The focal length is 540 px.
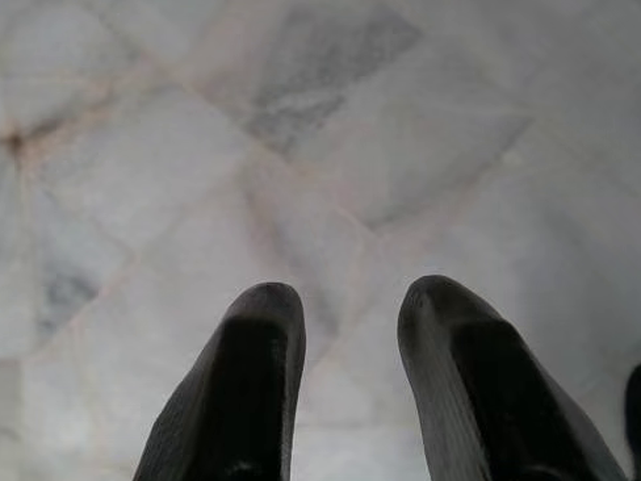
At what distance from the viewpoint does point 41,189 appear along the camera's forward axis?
2.581 ft

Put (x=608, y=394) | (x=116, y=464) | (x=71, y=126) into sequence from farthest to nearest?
(x=71, y=126) > (x=116, y=464) > (x=608, y=394)

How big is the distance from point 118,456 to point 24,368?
0.192 meters

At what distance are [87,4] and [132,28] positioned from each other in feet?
0.281

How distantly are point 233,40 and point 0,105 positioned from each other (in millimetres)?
379

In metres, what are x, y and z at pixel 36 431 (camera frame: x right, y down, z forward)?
(-0.403, 0.271, 0.734)

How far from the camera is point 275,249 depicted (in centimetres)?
70.3

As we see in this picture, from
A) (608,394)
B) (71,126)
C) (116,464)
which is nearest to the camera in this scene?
(608,394)

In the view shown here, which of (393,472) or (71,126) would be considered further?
(71,126)

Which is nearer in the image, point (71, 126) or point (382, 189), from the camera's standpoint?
point (382, 189)

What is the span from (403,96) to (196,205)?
31.3 centimetres

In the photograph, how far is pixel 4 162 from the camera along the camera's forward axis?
0.805 m

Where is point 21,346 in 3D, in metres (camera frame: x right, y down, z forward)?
(-0.431, 0.153, 0.753)

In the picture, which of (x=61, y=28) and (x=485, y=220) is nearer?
(x=485, y=220)

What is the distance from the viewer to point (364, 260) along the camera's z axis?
2.238 feet

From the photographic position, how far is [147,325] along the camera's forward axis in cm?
71.9

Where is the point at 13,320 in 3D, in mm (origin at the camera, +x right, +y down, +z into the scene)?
(-446, 116, 761)

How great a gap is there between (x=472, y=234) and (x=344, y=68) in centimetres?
27.7

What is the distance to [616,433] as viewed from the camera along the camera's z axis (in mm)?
608

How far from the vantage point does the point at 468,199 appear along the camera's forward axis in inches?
26.45

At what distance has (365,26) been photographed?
2.403 ft

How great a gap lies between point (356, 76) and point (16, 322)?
59.4 centimetres

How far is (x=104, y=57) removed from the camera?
2.656 feet
